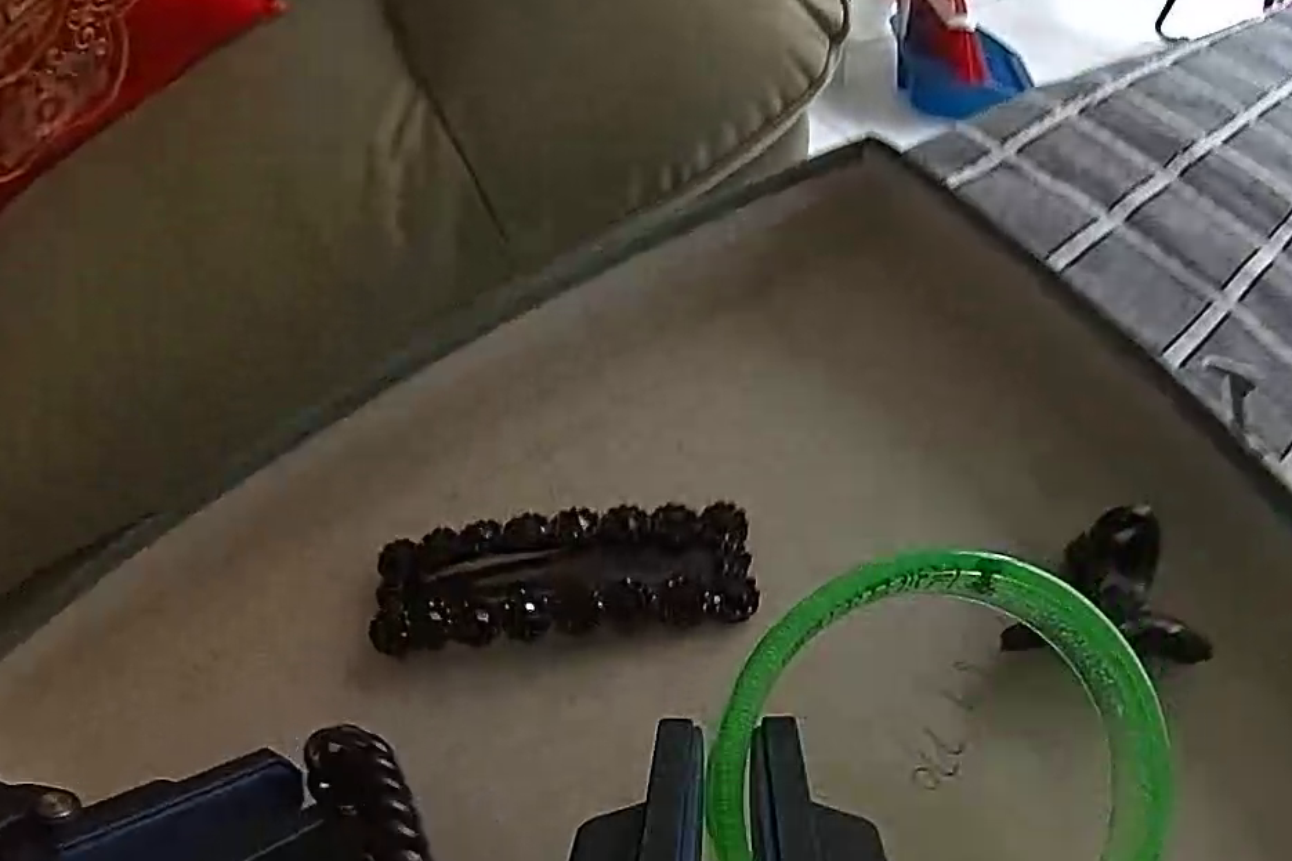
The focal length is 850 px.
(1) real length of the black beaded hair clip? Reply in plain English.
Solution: 7.9 centimetres.
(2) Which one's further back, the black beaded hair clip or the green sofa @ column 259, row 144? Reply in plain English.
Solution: The green sofa, by depth.
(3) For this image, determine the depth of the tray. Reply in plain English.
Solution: I'd say 14.0 centimetres.
